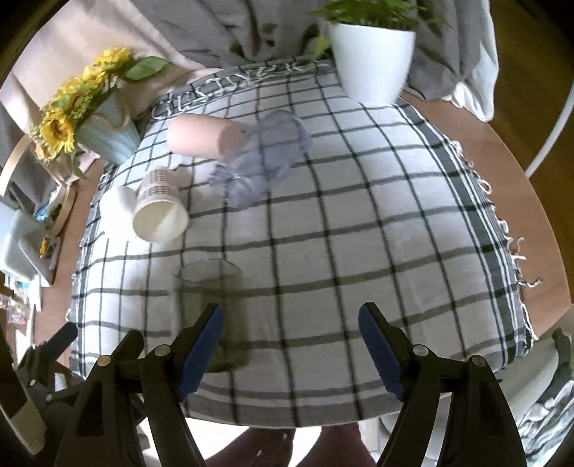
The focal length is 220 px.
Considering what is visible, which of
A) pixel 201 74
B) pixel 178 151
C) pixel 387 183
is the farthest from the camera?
pixel 201 74

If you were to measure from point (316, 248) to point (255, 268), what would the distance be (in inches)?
2.62

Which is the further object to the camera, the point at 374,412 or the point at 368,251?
the point at 368,251

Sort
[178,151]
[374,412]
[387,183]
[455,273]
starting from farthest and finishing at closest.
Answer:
[178,151] → [387,183] → [455,273] → [374,412]

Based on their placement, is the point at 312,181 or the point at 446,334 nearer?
the point at 446,334

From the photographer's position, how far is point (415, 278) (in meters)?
0.193

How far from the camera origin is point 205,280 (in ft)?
0.771

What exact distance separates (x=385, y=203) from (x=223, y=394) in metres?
0.273

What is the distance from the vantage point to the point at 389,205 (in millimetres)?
234

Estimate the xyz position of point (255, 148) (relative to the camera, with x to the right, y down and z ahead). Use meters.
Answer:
(-0.034, -0.092, 0.225)

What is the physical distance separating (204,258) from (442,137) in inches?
14.82

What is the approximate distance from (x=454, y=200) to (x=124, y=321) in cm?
46.5

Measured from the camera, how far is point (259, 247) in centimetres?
24.1

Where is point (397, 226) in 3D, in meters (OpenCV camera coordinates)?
(0.120, -0.009, 0.222)

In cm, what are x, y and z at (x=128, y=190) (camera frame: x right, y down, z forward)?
(-24.3, -7.1, 27.4)

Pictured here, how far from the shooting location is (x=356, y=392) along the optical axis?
0.157m

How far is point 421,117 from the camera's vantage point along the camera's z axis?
0.286 meters

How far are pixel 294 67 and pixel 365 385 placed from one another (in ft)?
1.881

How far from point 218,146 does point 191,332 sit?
0.257m

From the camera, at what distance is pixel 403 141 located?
275mm

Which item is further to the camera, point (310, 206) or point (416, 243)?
point (310, 206)

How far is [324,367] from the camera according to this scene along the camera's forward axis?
0.174 m

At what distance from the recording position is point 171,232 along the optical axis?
0.872 ft
